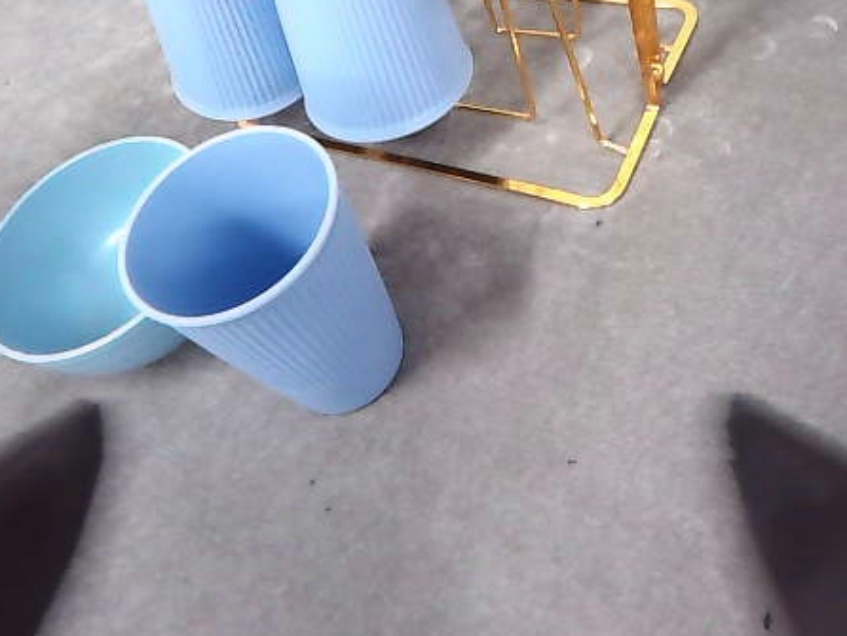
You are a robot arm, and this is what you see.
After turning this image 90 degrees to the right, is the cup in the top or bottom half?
Top.
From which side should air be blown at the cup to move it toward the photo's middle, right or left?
Left.
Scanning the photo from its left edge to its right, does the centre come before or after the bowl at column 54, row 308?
After.
